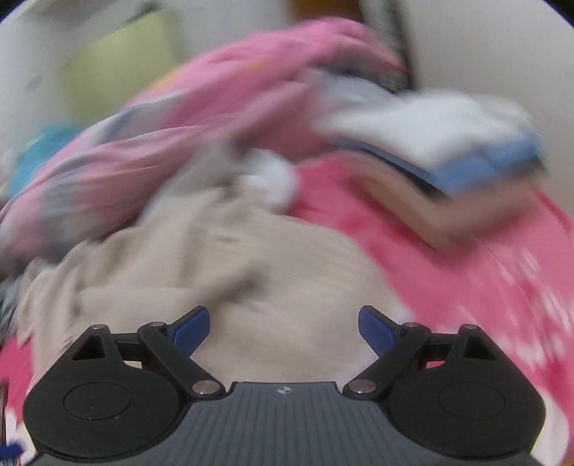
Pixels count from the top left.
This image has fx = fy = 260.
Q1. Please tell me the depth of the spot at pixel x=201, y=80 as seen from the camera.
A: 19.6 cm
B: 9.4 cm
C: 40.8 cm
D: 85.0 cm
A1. C

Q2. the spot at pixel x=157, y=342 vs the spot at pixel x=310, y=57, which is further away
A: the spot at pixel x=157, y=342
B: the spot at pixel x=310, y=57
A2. B

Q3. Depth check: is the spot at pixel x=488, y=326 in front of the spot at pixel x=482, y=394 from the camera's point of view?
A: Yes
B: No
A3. B

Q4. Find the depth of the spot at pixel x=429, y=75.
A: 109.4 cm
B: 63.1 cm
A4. A

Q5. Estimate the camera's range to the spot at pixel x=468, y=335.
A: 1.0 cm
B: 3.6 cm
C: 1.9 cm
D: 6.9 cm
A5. D

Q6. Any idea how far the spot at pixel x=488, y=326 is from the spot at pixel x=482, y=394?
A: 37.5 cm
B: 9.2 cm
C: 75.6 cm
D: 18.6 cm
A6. D

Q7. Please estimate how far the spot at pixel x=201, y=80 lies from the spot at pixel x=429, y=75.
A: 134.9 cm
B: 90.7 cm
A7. A

